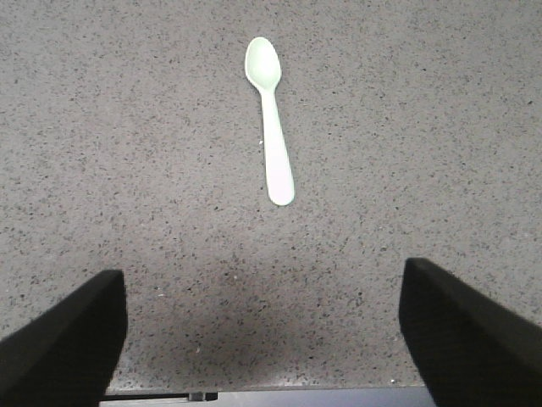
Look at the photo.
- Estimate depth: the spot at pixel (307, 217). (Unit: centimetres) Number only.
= 33.6
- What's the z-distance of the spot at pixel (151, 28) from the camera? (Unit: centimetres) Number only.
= 38.6
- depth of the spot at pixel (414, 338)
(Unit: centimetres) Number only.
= 11.2
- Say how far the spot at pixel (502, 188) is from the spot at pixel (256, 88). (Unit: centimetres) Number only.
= 23.2
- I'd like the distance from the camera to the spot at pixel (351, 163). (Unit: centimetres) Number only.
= 35.9
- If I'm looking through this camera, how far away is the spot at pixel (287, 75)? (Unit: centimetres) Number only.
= 38.6
